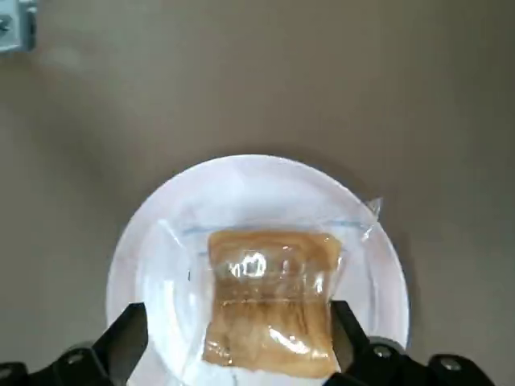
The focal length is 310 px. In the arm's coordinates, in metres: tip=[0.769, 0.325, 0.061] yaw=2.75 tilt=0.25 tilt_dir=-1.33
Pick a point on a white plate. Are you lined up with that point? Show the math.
White plate: at (153, 232)
Going straight down, the gripper lands at: (248, 294)
Error right in the image ≈ -0.072 m
Error up in the image ≈ 0.034 m
Image right, in the arm's axes = (cos(yaw), sin(yaw)) = (cos(2.75), sin(2.75)) = (-0.924, 0.382)
Image up, in the arm's axes = (-sin(yaw), cos(yaw)) = (-0.382, -0.924)
Move = error right · image right + error up · image up = -0.072 · (-0.924, 0.382) + 0.034 · (-0.382, -0.924) = (0.054, -0.059) m
New position = tip + move = (0.769, 0.325) + (0.054, -0.059) = (0.823, 0.266) m
Distance to move = √(0.054² + (-0.059)²) = 0.080 m
Lined up (within 0.02 m)? 0.080 ≥ 0.02, so no
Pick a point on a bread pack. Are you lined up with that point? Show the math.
Bread pack: at (269, 301)
Going straight down, the gripper lands at: (248, 294)
Error right in the image ≈ 0.012 m
Error up in the image ≈ -0.004 m
Image right, in the arm's axes = (cos(yaw), sin(yaw)) = (cos(2.75), sin(2.75)) = (-0.924, 0.382)
Image up, in the arm's axes = (-sin(yaw), cos(yaw)) = (-0.382, -0.924)
Move = error right · image right + error up · image up = 0.012 · (-0.924, 0.382) + (-0.004) · (-0.382, -0.924) = (-0.010, 0.008) m
New position = tip + move = (0.769, 0.325) + (-0.010, 0.008) = (0.759, 0.333) m
Distance to move = √((-0.010)² + 0.008²) = 0.013 m
Lined up (within 0.02 m)? 0.013 < 0.02, so yes
